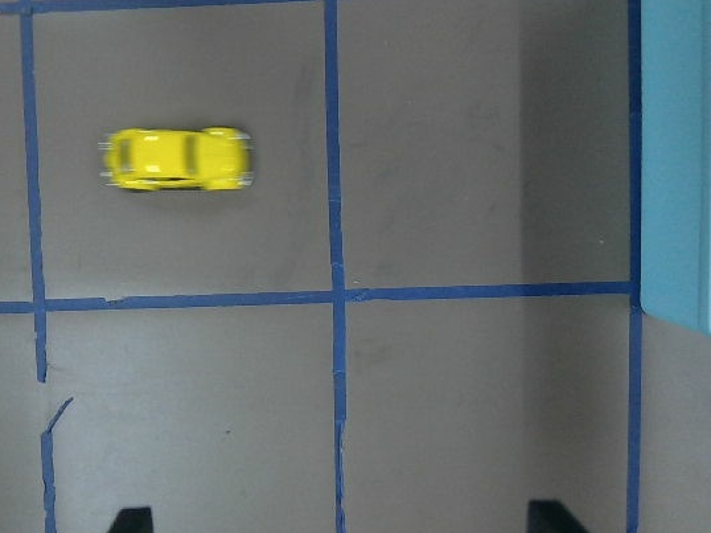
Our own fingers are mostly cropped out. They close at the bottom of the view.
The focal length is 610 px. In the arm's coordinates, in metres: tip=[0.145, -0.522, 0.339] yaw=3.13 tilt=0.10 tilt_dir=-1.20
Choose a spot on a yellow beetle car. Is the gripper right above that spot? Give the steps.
Yellow beetle car: at (143, 159)
Going straight down, the gripper lands at: (322, 363)
Error right in the image ≈ -0.136 m
Error up in the image ≈ 0.163 m
Image right, in the arm's axes = (cos(yaw), sin(yaw)) = (cos(3.13), sin(3.13)) = (-1.000, 0.012)
Image up, in the arm's axes = (-sin(yaw), cos(yaw)) = (-0.012, -1.000)
Move = error right · image right + error up · image up = -0.136 · (-1.000, 0.012) + 0.163 · (-0.012, -1.000) = (0.134, -0.165) m
New position = tip + move = (0.145, -0.522) + (0.134, -0.165) = (0.279, -0.687) m
Distance to move = √(0.134² + (-0.165)²) = 0.213 m
Lined up (within 0.02 m)? 0.213 ≥ 0.02, so no
